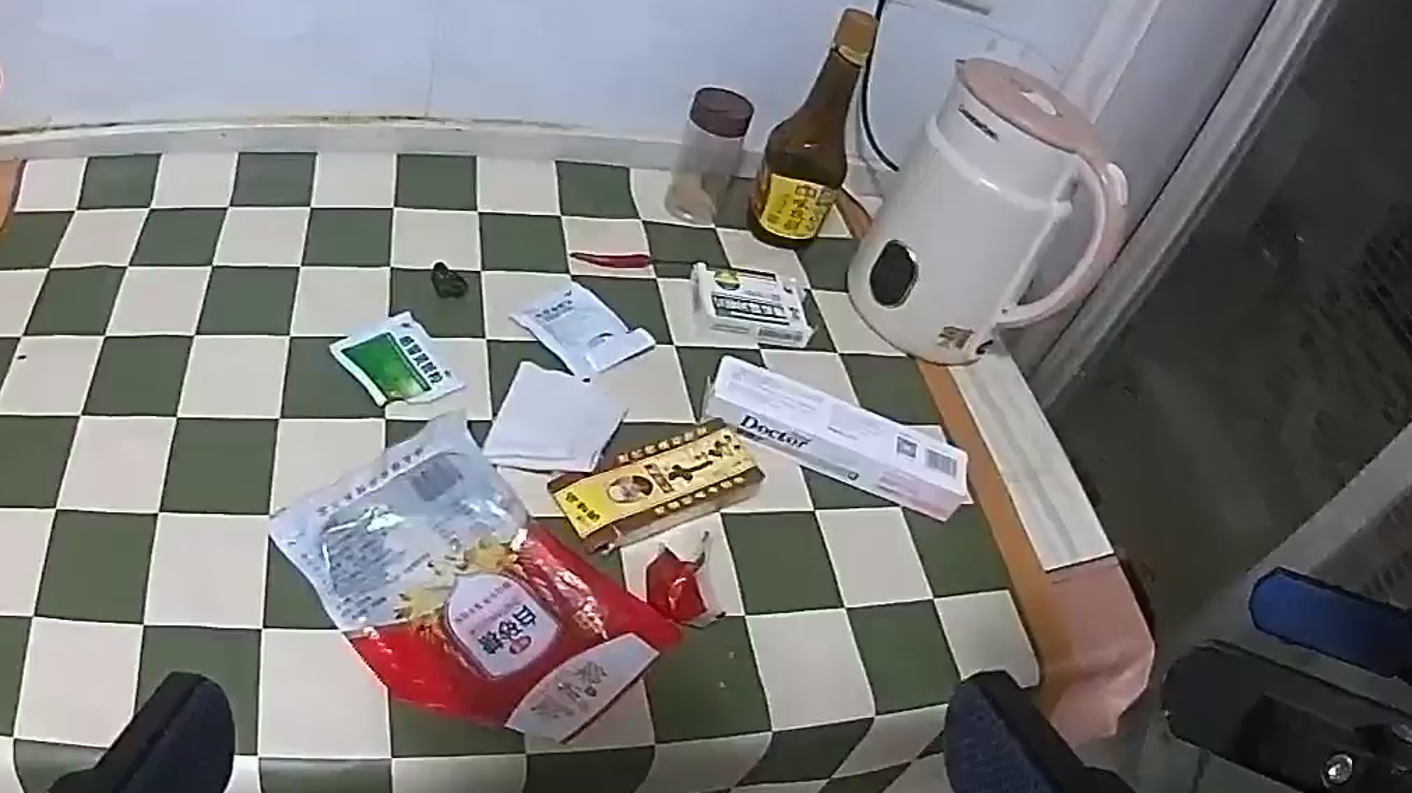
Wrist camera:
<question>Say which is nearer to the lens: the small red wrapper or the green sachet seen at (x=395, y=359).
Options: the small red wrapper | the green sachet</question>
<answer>the small red wrapper</answer>
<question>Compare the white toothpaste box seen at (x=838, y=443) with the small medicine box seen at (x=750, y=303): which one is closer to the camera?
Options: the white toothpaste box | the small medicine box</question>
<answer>the white toothpaste box</answer>
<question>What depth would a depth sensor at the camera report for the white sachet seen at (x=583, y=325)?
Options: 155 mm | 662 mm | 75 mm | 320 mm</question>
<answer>662 mm</answer>
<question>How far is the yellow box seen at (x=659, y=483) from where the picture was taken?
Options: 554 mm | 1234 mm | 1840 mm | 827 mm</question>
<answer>554 mm</answer>
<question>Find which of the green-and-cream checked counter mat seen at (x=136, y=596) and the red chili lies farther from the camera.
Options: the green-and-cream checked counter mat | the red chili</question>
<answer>the red chili</answer>
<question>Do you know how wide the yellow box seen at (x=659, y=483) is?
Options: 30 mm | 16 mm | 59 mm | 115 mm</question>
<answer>59 mm</answer>
